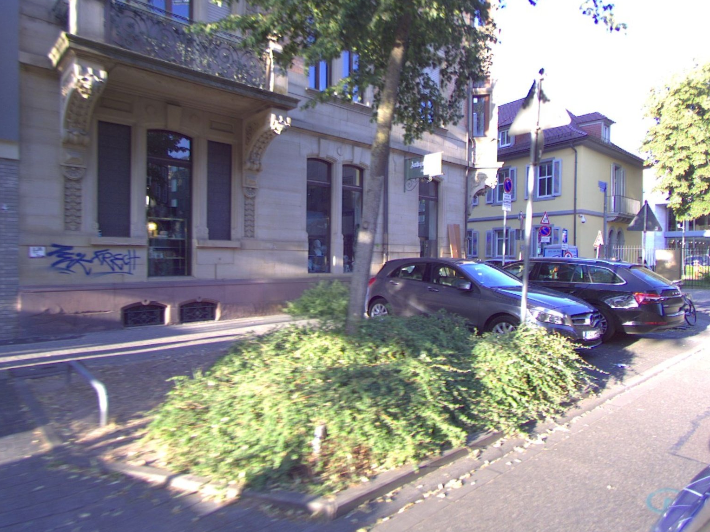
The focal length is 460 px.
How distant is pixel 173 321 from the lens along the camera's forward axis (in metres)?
9.07

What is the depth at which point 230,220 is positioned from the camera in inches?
399

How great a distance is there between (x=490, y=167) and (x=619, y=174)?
62.2 feet

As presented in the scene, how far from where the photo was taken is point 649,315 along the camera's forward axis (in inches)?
319

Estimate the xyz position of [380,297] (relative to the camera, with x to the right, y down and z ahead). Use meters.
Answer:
(0.48, 0.59, 9.12)

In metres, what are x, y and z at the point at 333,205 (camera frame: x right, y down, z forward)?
(-0.94, -2.49, 19.83)

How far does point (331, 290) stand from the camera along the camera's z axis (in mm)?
11317

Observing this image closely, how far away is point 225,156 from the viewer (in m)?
10.0

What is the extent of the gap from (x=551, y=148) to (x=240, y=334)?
25101 mm

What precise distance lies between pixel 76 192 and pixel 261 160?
3829mm

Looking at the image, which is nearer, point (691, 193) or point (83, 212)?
point (83, 212)

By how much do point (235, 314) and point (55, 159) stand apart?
14.7 feet

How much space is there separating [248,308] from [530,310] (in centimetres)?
600

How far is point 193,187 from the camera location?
946 cm

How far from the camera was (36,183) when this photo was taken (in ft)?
24.5

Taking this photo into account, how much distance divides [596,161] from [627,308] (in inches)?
874

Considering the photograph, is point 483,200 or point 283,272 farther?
point 483,200

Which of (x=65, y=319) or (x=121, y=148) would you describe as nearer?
(x=65, y=319)

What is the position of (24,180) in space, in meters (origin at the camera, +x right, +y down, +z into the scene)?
(-5.51, -1.37, 7.34)

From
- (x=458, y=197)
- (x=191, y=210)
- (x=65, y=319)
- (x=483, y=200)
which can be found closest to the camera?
(x=65, y=319)

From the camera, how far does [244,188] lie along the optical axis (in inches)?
401

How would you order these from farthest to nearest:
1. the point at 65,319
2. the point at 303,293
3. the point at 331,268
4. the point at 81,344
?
the point at 331,268
the point at 303,293
the point at 65,319
the point at 81,344

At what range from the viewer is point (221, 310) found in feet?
32.2
